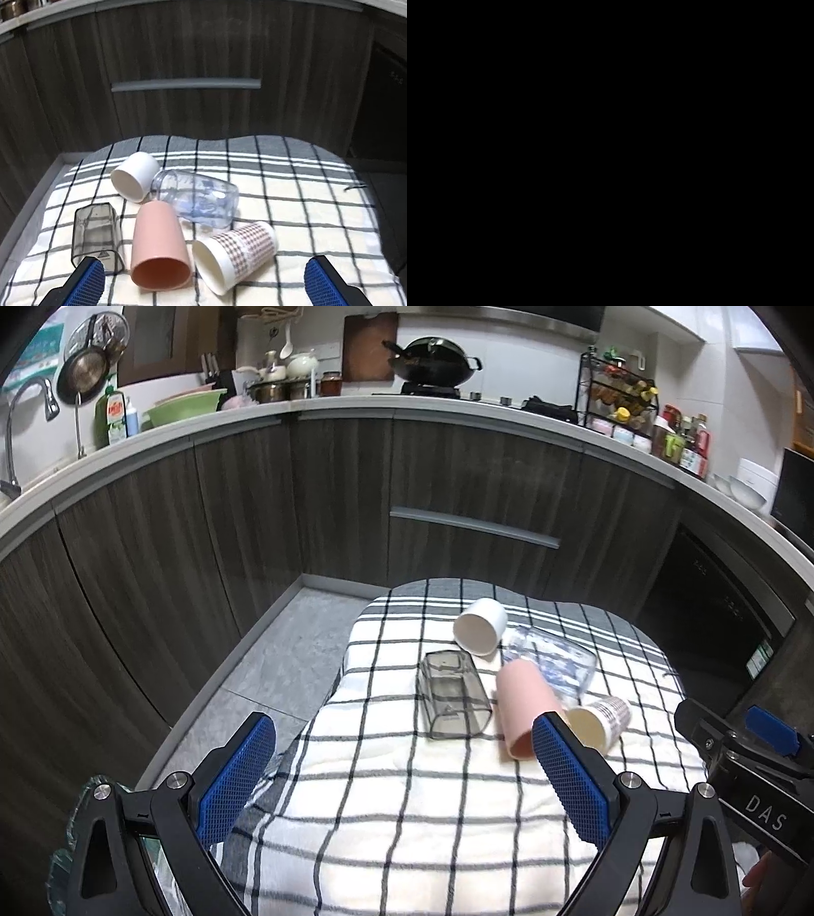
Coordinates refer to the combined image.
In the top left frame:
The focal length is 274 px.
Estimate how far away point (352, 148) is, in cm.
101.0
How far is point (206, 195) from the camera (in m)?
0.40
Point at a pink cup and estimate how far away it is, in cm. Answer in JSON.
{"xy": [159, 245], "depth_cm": 30.8}
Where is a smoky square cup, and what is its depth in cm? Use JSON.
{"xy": [98, 236], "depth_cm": 38.6}
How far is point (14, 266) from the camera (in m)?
0.89
